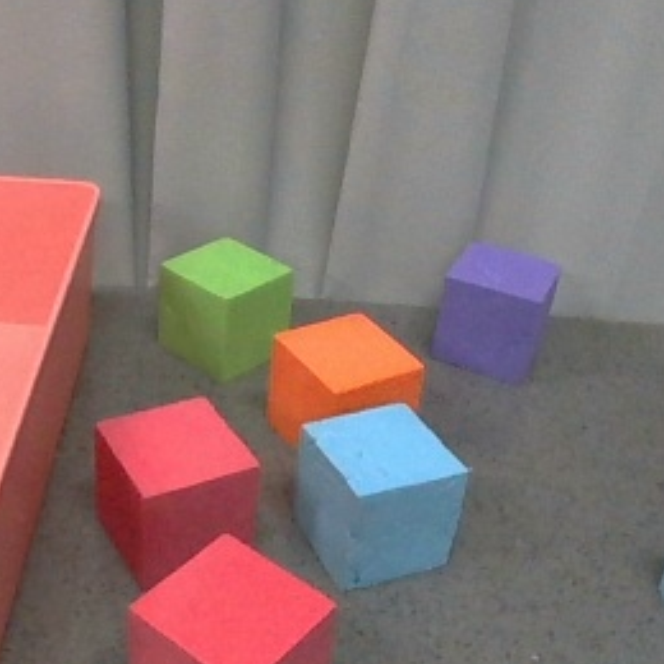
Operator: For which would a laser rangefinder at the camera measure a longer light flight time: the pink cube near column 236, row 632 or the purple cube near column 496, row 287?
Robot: the purple cube
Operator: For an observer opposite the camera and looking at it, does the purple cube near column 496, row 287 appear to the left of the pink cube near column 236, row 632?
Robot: yes
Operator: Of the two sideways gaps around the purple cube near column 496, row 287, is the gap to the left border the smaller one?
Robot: no
